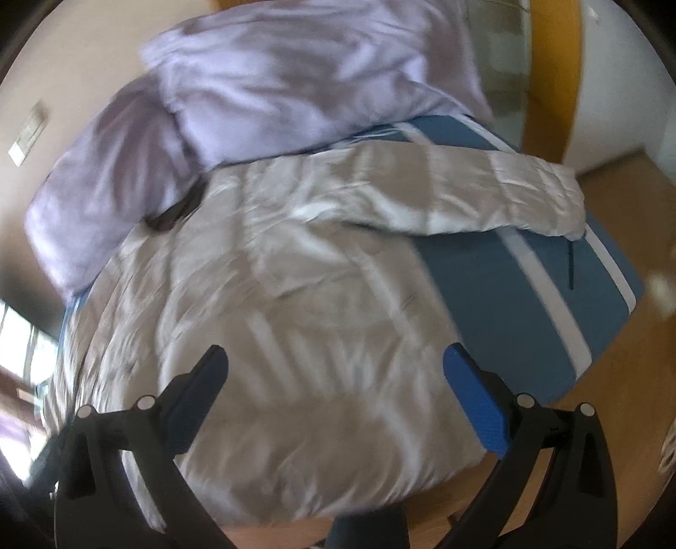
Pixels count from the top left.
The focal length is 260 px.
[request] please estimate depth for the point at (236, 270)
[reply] Its depth is about 25.3 cm.
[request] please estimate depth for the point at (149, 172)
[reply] Its depth is about 37.4 cm.
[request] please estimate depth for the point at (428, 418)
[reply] Its depth is about 13.7 cm.
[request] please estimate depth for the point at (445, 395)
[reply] Its depth is about 14.2 cm.
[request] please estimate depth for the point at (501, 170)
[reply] Its depth is about 26.0 cm.
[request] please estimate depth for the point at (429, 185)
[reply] Its depth is about 25.8 cm.
